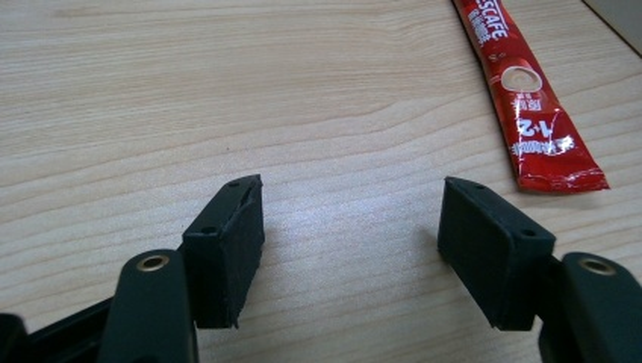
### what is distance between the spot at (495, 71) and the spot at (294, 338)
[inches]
about 5.1 in

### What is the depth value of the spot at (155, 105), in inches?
about 5.3 in

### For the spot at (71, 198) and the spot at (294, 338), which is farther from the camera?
the spot at (71, 198)

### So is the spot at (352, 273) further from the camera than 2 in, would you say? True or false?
true

